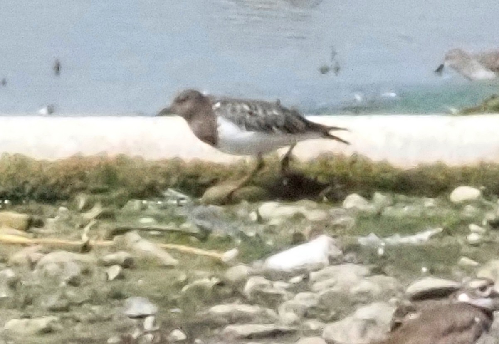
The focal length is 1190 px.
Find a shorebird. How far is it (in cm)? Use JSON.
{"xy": [246, 125], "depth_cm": 137.1}
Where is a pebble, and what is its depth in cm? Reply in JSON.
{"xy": [32, 325], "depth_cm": 132.5}
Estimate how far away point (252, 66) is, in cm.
136.6
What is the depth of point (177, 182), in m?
1.377
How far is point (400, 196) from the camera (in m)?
1.386
